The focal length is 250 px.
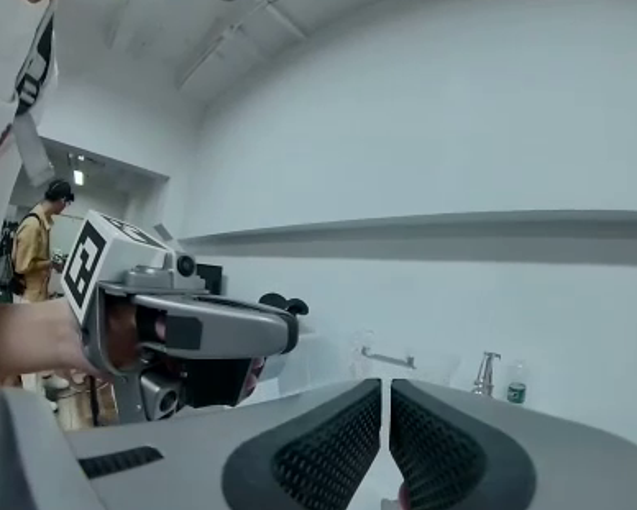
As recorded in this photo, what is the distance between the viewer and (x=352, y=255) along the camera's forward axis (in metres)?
1.229

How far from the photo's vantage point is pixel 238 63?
2.090 meters

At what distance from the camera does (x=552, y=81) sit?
21.22 inches

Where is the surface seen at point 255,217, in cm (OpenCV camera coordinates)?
(-39.5, -23.3, 158.5)

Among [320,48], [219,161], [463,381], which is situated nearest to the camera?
[463,381]

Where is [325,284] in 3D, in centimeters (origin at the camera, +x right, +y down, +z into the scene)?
(3.6, 15.5, 132.0)

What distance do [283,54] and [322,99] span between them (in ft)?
3.163

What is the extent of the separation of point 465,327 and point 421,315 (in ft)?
0.625

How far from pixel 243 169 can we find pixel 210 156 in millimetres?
778

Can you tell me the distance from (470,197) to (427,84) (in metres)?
0.588

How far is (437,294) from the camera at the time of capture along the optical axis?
0.907 meters

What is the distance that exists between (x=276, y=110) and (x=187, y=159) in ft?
5.188

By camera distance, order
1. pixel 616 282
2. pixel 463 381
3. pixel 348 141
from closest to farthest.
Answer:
pixel 616 282, pixel 463 381, pixel 348 141

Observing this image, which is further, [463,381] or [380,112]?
[380,112]

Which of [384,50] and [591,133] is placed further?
[384,50]

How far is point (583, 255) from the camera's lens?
0.540 m

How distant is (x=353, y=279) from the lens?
1.202 metres

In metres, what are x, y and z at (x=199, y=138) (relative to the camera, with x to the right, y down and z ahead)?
(-1.387, -1.294, 2.705)

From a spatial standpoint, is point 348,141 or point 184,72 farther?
point 184,72

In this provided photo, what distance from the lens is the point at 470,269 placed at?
2.714 feet

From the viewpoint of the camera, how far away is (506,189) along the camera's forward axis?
0.642m

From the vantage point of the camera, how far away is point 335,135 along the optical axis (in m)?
1.222

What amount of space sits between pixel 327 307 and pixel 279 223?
1.721 feet
